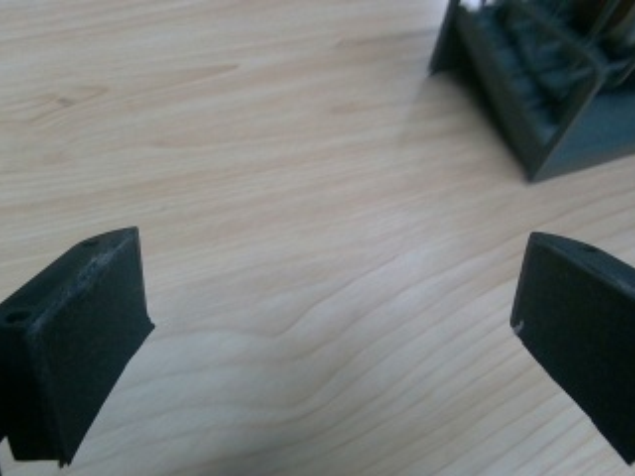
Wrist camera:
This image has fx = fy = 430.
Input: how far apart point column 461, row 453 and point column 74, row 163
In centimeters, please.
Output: 19.3 cm.
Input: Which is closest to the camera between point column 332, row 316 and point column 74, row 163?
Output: Point column 332, row 316.
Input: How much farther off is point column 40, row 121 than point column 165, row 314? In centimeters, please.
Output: 5.0 cm.
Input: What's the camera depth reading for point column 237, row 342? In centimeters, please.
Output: 14.9 cm.
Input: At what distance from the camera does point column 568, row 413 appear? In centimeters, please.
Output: 14.8 cm.
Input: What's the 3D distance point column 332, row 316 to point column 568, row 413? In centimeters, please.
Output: 8.4 cm.
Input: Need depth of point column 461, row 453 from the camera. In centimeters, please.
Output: 13.7 cm.
